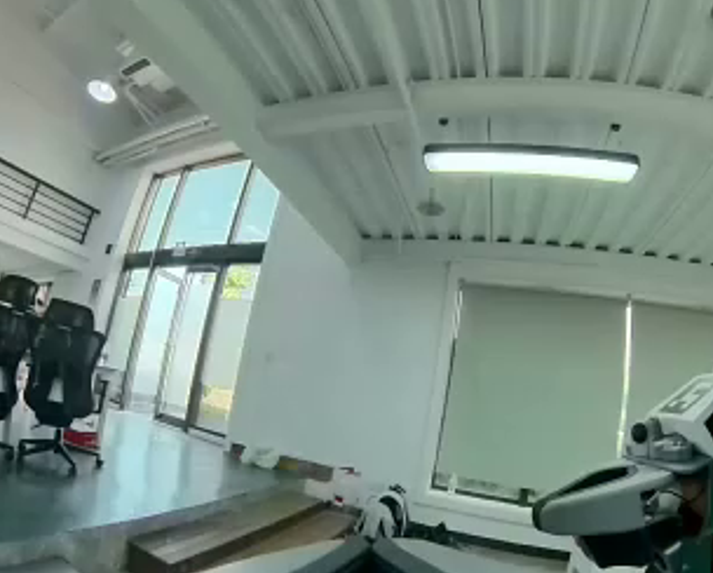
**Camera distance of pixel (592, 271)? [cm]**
319.6 cm

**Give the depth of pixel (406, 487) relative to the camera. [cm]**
298.7 cm

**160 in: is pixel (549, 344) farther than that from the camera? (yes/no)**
no

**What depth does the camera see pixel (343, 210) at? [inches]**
138.9 in

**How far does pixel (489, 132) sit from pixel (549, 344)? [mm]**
2122 mm

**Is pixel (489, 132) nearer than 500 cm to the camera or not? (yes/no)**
yes

